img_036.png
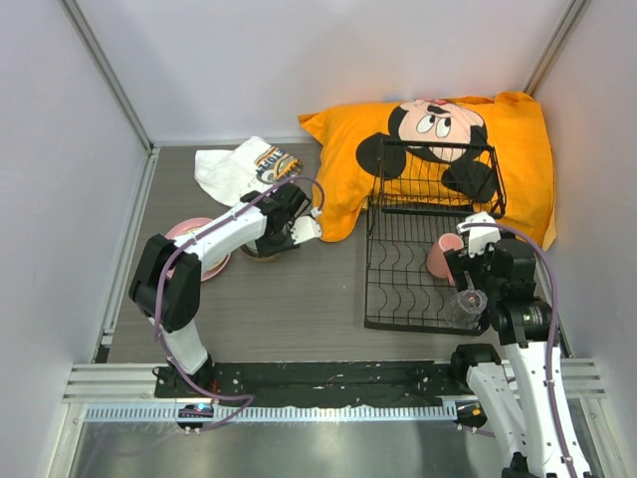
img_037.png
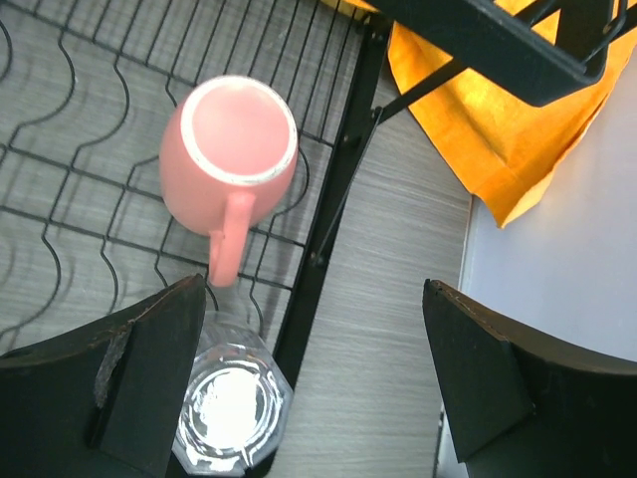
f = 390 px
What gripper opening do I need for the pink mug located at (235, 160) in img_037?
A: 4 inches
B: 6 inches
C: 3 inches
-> C: 3 inches
